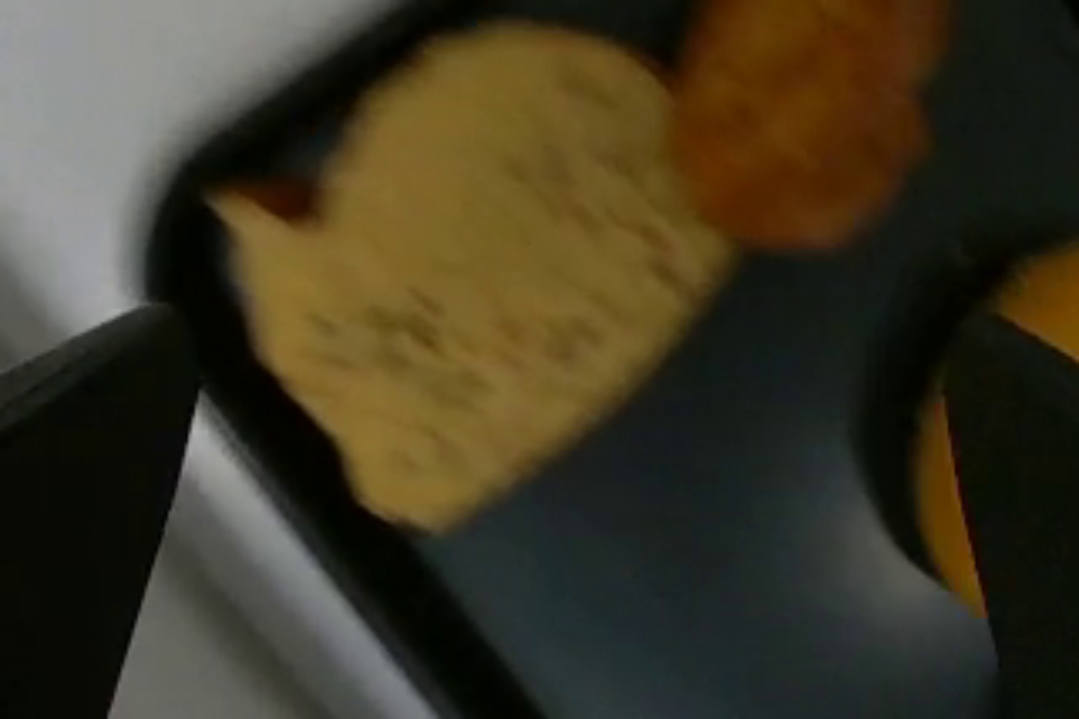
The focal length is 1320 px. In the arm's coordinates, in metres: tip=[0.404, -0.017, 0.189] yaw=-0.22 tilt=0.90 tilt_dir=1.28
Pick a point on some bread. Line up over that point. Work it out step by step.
Bread: at (505, 257)
Going straight down, the gripper lands at: (538, 282)
Error right in the picture ≈ -0.007 m
Error up in the picture ≈ 0.006 m
Picture right, in the arm's axes = (cos(yaw), sin(yaw)) = (cos(-0.22), sin(-0.22)) = (0.976, -0.218)
Picture up, in the arm's axes = (-sin(yaw), cos(yaw)) = (0.218, 0.976)
Move = error right * picture right + error up * picture up = -0.007 * (0.976, -0.218) + 0.006 * (0.218, 0.976) = (-0.006, 0.007) m
Target = tip + move = (0.404, -0.017) + (-0.006, 0.007) = (0.398, -0.010) m
Length of the move = sqrt((-0.006)^2 + 0.007^2) = 0.009 m
Lined up before moving (within 0.02 m)? 0.009 < 0.02, so yes
